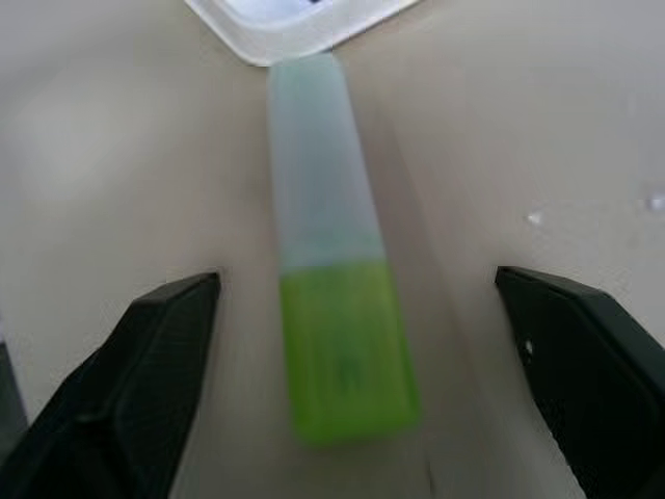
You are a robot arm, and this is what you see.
(1) Point to a green marker, then give the depth in centimetres.
Solution: column 329, row 270, 9.0 cm
